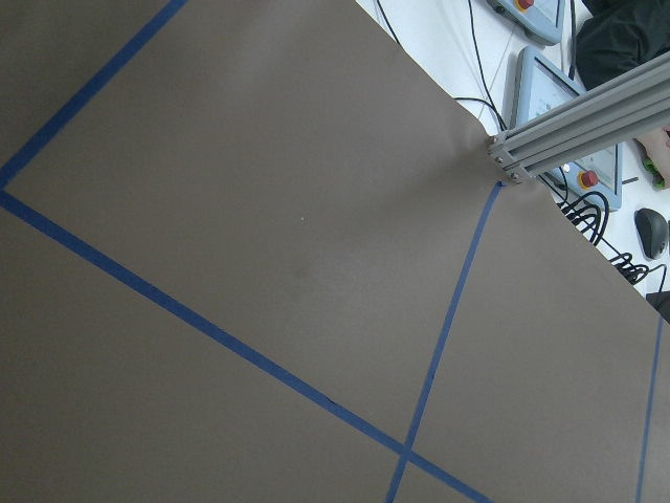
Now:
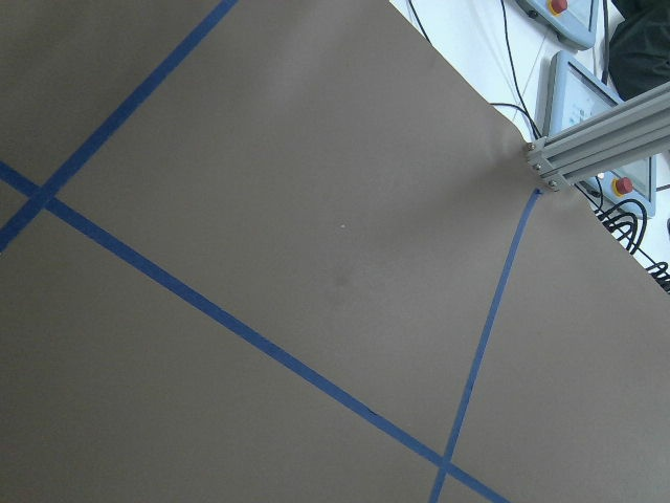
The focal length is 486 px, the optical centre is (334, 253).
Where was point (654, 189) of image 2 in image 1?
[620, 182]
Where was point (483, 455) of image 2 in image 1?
[444, 442]
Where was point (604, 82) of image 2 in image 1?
[571, 77]
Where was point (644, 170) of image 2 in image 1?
[610, 163]
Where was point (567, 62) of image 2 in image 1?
[534, 57]
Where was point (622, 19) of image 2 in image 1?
[590, 16]
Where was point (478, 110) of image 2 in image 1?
[441, 104]
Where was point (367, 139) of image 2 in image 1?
[328, 133]
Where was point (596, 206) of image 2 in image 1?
[561, 199]
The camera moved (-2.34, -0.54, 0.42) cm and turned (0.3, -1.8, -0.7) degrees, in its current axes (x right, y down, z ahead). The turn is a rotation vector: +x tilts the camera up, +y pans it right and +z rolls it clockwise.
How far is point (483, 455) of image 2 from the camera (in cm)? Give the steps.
Same point in image 1: (444, 442)
Lens distortion: small
Without the rotation = (444, 442) rotated by (-0.3, 1.8, 0.7) degrees = (458, 448)
Parallax in x = 458 - 483 = -25 px
Pixels from centre = 458 - 334 = 124 px
Depth = (focal length * move right - pixels from centre * move ahead) / parallax = (486 * (-2.34) - 124 * 0.42) / (-25) = (-1137.24 - 52.08) / (-25) = -1189.32 / (-25) = 47.6 cm
